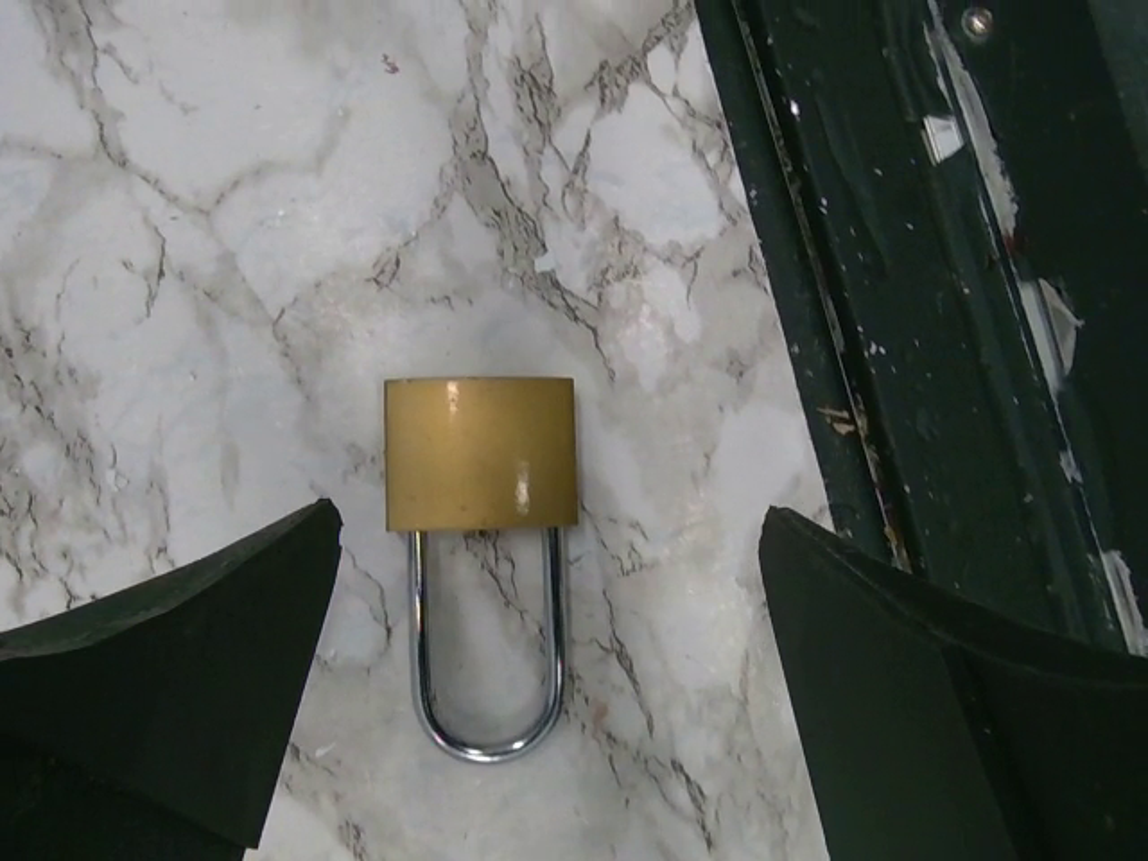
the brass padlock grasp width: 4.7 cm
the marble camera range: 22.2 cm
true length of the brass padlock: 11.6 cm
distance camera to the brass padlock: 20.6 cm
